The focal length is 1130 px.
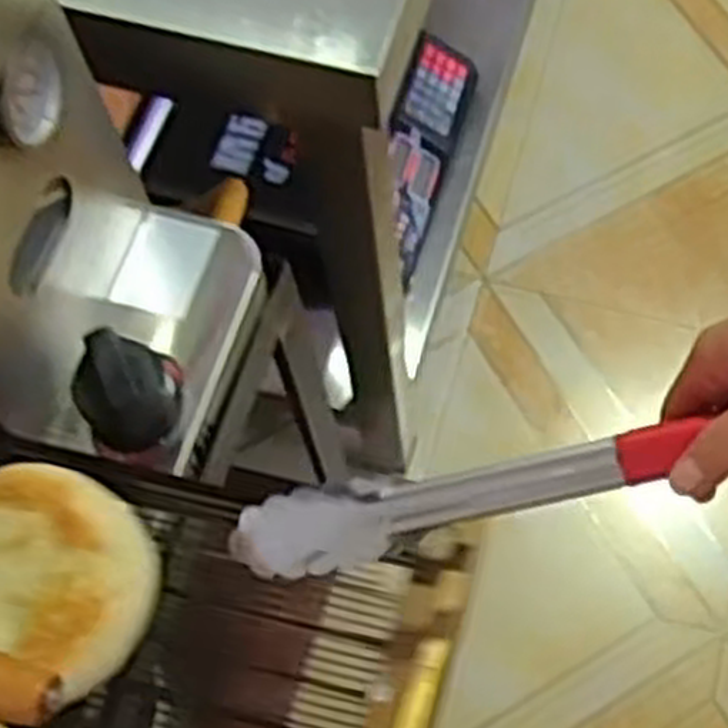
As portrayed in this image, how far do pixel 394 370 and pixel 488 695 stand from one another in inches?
15.11

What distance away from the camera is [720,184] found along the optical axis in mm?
1524

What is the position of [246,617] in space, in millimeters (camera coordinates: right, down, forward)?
(-61, 135, 608)

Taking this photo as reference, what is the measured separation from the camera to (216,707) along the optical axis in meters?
0.587

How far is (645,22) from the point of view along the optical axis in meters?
1.617

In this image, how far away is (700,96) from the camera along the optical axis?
1.573 metres

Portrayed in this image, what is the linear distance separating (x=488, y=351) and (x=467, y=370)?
42 millimetres

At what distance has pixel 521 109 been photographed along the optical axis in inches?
60.54

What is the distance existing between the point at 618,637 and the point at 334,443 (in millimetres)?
399

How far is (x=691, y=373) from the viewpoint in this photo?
1.505 feet

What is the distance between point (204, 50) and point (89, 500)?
0.283 meters

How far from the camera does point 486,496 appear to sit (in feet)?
1.585

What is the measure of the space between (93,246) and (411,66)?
0.660 meters

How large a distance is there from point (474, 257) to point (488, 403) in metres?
0.202

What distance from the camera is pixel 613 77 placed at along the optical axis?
5.176 ft

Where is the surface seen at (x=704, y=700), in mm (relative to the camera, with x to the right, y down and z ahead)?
(388, 384, 1228)

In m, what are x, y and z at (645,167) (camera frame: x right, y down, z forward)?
(0.393, -0.273, 1.536)

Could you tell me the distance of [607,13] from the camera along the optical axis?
5.299 feet
